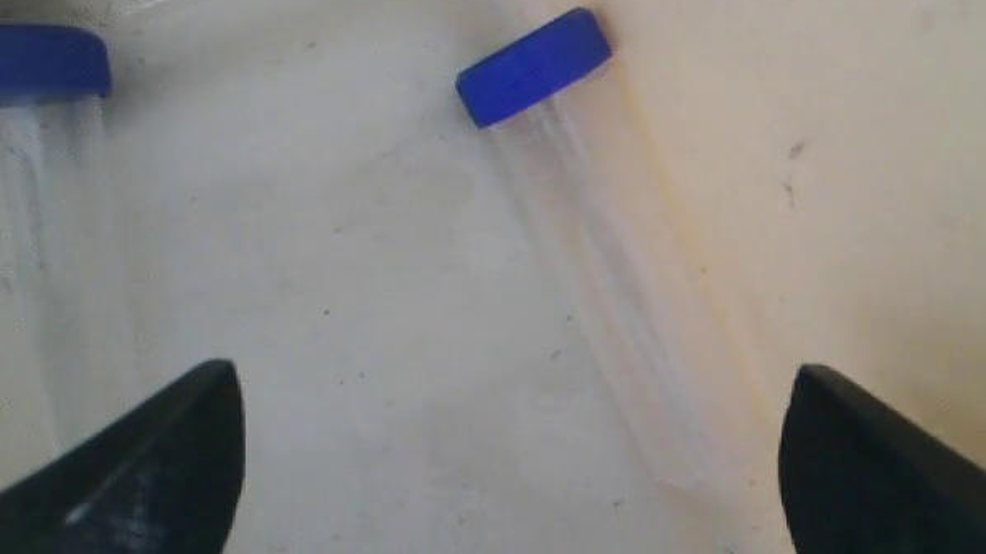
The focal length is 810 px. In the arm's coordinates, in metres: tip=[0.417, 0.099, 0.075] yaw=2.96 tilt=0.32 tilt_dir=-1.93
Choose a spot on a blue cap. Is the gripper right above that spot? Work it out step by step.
Blue cap: at (50, 61)
Spot straight below the gripper: (498, 324)
Error right in the picture ≈ -0.090 m
Error up in the picture ≈ 0.056 m
Picture right, in the arm's axes = (cos(yaw), sin(yaw)) = (cos(2.96), sin(2.96)) = (-0.984, 0.181)
Picture up, in the arm's axes = (-sin(yaw), cos(yaw)) = (-0.181, -0.984)
Move = error right × picture right + error up × picture up = -0.090 × (-0.984, 0.181) + 0.056 × (-0.181, -0.984) = (0.078, -0.071) m
Goal = tip + move = (0.417, 0.099) + (0.078, -0.071) = (0.495, 0.028) m
Distance to move = √(0.078² + (-0.071)²) = 0.105 m
Lined up (within 0.02 m)? 0.105 ≥ 0.02, so no
